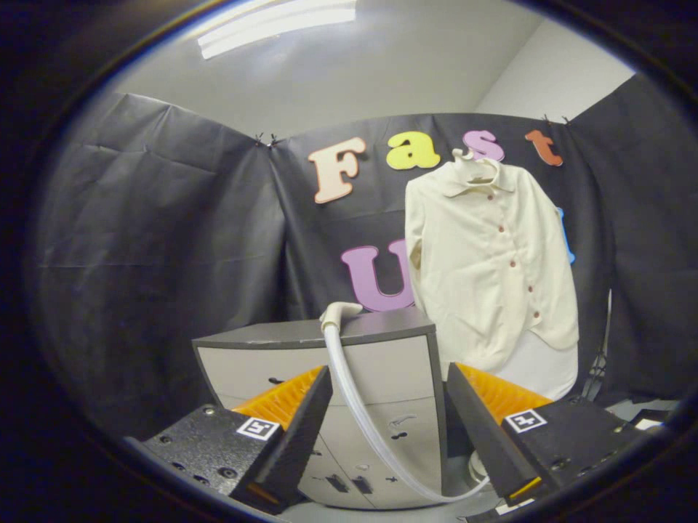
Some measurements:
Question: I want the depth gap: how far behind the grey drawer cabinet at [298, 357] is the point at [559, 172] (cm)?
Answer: 41.8

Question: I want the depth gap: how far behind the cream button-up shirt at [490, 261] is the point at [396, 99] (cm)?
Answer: 155.6

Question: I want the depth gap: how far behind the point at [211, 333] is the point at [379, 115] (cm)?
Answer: 132.8

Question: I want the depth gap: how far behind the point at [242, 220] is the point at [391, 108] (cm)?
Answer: 114.6

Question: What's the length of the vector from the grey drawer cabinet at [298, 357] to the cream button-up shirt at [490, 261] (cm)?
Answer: 46.4

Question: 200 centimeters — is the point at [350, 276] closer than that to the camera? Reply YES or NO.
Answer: YES

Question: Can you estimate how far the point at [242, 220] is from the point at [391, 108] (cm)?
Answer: 219.1

